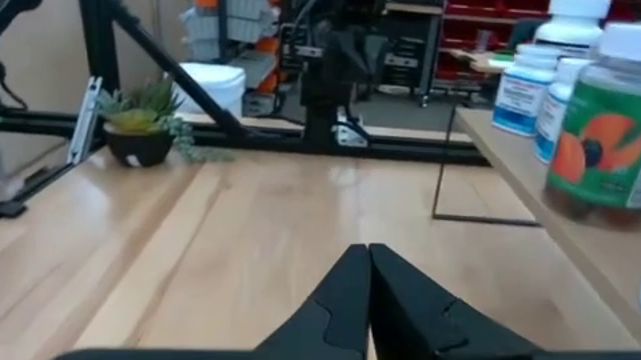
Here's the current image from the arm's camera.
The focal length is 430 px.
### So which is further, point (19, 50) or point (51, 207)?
point (19, 50)

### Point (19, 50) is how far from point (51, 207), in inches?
81.1

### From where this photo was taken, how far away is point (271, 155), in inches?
28.6

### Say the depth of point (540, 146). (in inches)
14.5

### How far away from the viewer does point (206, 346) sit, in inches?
13.4

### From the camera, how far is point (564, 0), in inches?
16.3

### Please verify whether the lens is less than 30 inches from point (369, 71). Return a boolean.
True

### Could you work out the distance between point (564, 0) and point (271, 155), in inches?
18.3

